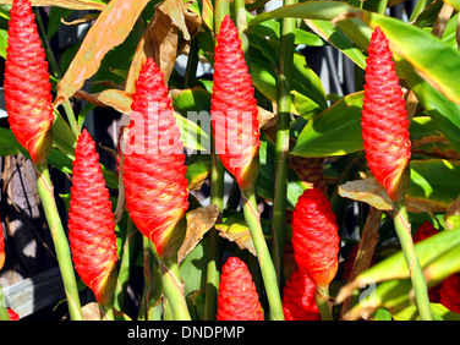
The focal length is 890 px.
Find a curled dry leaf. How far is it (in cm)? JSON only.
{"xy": [122, 18], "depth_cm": 58.3}
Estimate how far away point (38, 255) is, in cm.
105.5
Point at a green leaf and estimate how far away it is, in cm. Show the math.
Position in the image: (333, 130)
Opposite edges: (299, 155), (362, 105)
Size in the image = √((362 − 299)² + (155 − 105)²) = 80 px
Physical size ≈ 6.3 cm
Depth = focal length × physical size / size in the image = 890 × 6.3 / 80 = 70.1 cm
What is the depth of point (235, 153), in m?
0.55
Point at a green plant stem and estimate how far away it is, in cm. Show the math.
Position in the image: (214, 240)
Opposite edges: (211, 319), (213, 144)
Size in the image = √((213 − 211)² + (319 − 144)²) = 175 px
Physical size ≈ 13.6 cm
Depth = focal length × physical size / size in the image = 890 × 13.6 / 175 = 69.2 cm
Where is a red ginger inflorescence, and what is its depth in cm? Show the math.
Position in the image: (155, 163)
Opposite edges: (148, 60), (163, 253)
Size in the image = √((163 − 148)² + (253 − 60)²) = 194 px
Physical size ≈ 10.8 cm
Depth = focal length × physical size / size in the image = 890 × 10.8 / 194 = 49.5 cm
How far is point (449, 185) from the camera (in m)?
0.70
